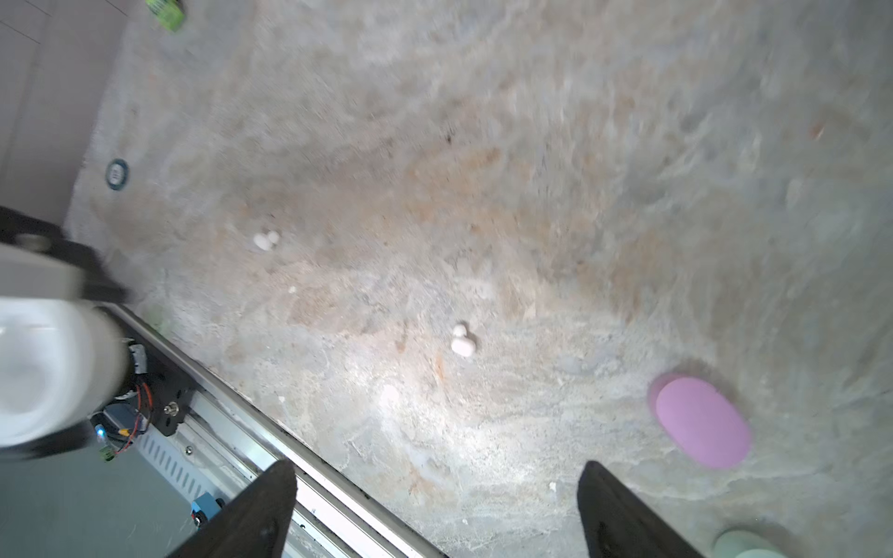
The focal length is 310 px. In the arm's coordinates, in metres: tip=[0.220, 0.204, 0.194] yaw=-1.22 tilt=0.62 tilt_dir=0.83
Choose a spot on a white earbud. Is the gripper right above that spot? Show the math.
White earbud: pixel (462, 340)
Where the gripper would land: (494, 378)
Error right in the image ≈ -0.025 m
Error up in the image ≈ 0.033 m
Image right, in the arm's axes = (cos(yaw), sin(yaw)) = (cos(-1.22), sin(-1.22)) = (0.344, -0.939)
Image up, in the arm's axes = (-sin(yaw), cos(yaw)) = (0.939, 0.344)
Move = error right × image right + error up × image up = -0.025 × (0.344, -0.939) + 0.033 × (0.939, 0.344) = (0.022, 0.035) m
Target = tip + move = (0.220, 0.204) + (0.022, 0.035) = (0.242, 0.239) m
Length of the move = √(0.022² + 0.035²) = 0.041 m
Lined up (within 0.02 m)? 0.041 ≥ 0.02, so no
